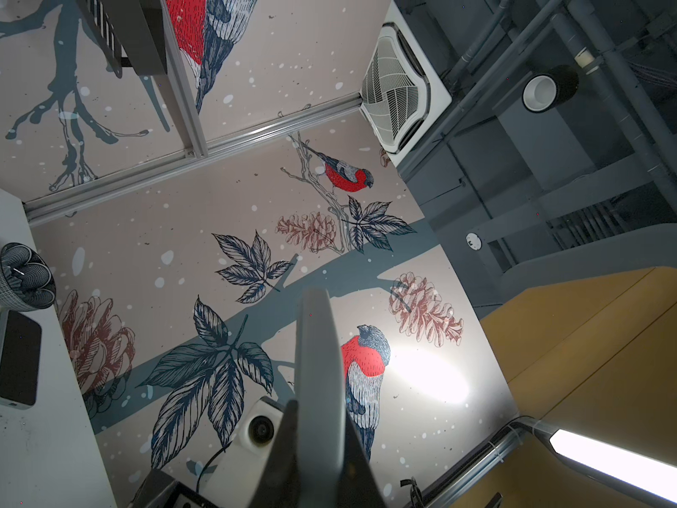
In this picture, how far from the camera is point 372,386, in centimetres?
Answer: 75.0 centimetres.
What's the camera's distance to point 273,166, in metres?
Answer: 0.820 metres.
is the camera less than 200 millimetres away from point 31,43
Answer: No.
